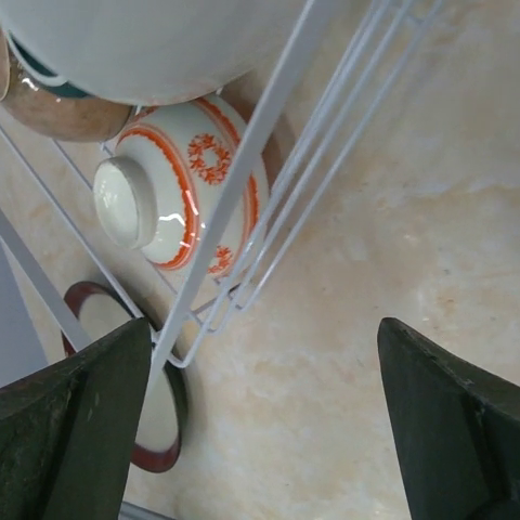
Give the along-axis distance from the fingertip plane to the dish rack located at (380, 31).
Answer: 14.3 centimeters
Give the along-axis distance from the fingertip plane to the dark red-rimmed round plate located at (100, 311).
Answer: 19.2 centimeters
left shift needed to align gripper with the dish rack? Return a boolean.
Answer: false
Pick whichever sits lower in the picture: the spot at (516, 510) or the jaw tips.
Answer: the spot at (516, 510)
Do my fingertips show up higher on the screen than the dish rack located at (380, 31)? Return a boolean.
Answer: false
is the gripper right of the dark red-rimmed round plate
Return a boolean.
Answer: true
